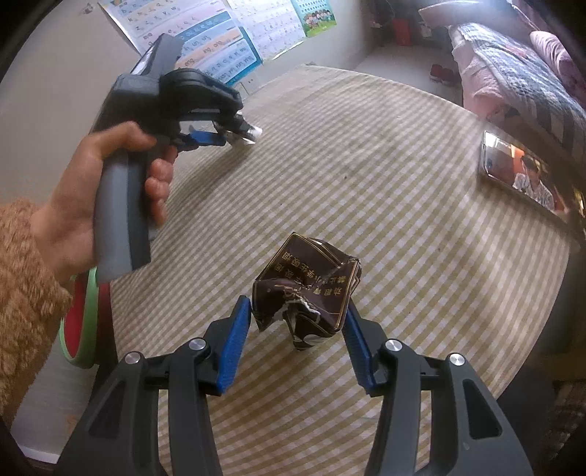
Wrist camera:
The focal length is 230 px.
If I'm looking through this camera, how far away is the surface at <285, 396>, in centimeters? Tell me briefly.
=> Its depth is about 13.2cm.
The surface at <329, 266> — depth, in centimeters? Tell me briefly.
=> It's about 12.1cm away.
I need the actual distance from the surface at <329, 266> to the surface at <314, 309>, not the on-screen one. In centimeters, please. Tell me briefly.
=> The distance is about 3.1cm.
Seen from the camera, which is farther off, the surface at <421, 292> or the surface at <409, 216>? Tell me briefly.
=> The surface at <409, 216>, I'd say.
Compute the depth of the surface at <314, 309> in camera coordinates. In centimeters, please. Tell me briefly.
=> I'd estimate 9.8cm.
